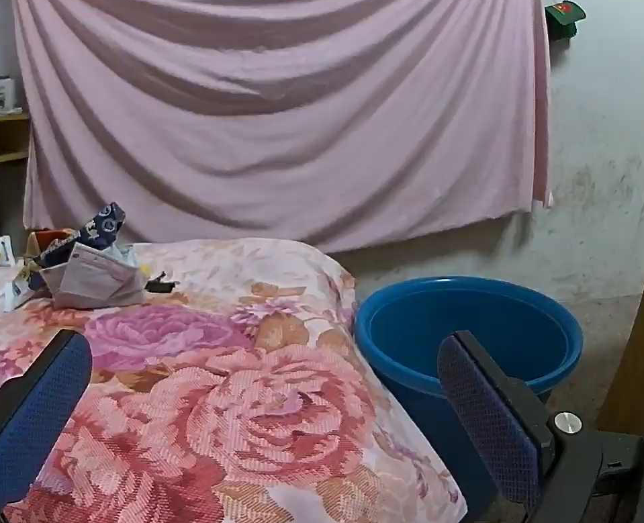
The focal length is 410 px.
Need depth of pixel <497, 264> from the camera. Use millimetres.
Its depth is about 1433 mm.
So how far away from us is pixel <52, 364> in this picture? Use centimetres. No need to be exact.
It's about 8 cm away.
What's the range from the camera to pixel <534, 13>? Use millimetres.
Around 1075 mm.
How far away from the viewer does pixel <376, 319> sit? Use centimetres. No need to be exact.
Its depth is about 49 cm.
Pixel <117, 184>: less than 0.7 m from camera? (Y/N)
N
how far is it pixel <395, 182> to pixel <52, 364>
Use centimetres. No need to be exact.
Looks like 122 cm.
